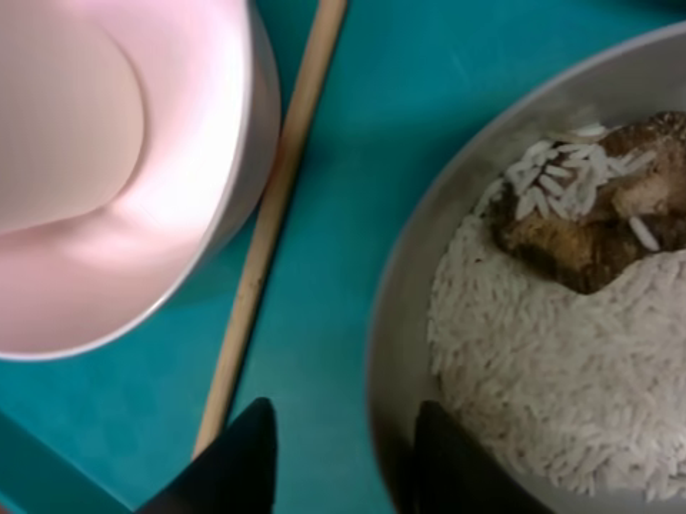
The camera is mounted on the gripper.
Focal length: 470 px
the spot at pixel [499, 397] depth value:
0.109 meters.
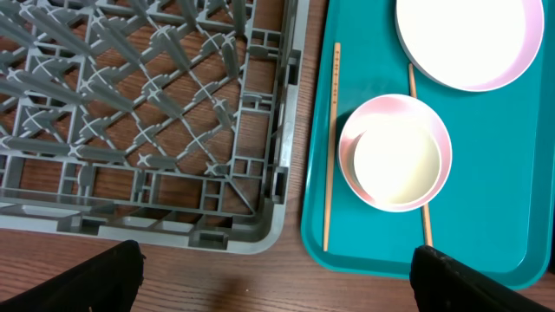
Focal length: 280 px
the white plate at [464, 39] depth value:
0.344 meters.
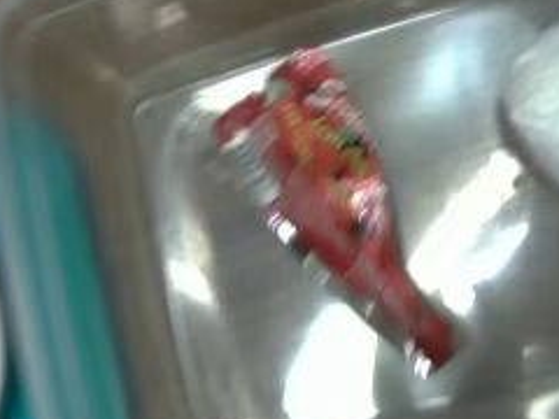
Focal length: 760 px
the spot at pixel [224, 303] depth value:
0.330 meters.
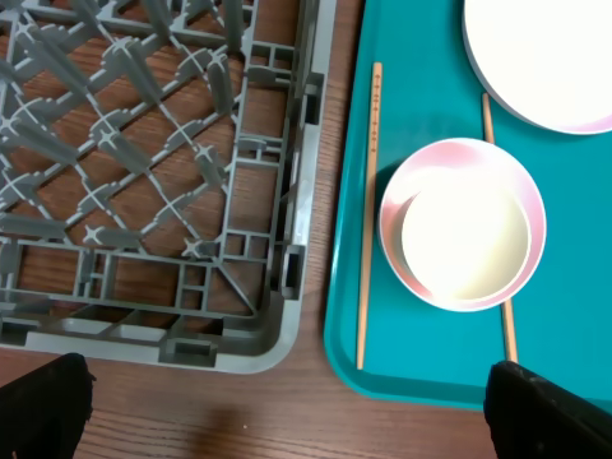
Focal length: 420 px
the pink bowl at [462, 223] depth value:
0.292 meters.
